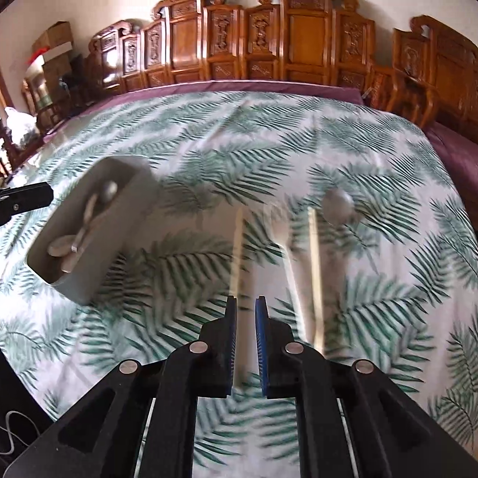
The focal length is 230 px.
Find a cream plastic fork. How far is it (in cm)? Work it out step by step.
Pixel: (297, 267)
Opposite edges: (286, 275), (310, 268)
Apparent span = sqrt((310 - 286)^2 + (275 - 268)^2) = 25 px
Physical span: about 2.6 cm
Depth = focal length * physical span / apparent span = 230 * 2.6 / 25 = 23.9 cm
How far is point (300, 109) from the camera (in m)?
0.447
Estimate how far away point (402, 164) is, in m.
0.323
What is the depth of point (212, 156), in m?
0.348
